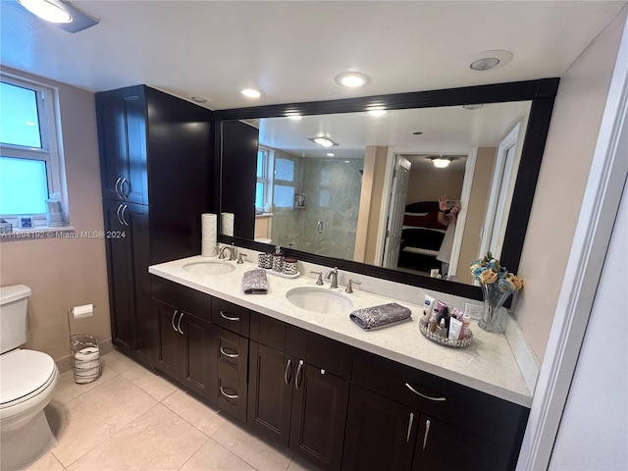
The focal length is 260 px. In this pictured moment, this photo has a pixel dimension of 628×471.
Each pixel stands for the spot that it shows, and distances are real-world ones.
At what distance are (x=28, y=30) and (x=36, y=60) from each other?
0.42 meters

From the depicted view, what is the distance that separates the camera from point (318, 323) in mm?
1259

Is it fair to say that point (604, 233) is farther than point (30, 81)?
No

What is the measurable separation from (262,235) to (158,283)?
0.81m

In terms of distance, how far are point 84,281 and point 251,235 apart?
1.33 metres

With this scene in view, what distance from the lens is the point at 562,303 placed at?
810mm

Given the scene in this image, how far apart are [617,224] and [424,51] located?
0.87 metres

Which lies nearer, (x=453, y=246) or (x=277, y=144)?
(x=453, y=246)

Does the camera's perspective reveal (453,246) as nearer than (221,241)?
Yes

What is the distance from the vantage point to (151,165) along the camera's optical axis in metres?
1.77

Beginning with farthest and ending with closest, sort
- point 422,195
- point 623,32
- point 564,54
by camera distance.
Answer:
point 422,195 > point 564,54 > point 623,32

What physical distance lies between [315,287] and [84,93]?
2167mm

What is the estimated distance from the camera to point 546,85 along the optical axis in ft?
3.88

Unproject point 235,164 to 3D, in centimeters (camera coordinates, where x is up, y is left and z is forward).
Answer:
(60, 67, 221)

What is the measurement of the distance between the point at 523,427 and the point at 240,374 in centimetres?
134

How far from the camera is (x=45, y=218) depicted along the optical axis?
1.87m

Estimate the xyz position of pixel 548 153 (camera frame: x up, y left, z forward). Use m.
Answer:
(0.36, -1.04, 1.16)

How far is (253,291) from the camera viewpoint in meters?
1.53

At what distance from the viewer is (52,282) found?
1.87 metres

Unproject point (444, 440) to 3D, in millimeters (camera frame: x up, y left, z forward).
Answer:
(-820, -521, 1045)

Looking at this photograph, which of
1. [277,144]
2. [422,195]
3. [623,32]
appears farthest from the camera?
[277,144]

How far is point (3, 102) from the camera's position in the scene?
5.40 ft

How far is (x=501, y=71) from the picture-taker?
3.77ft
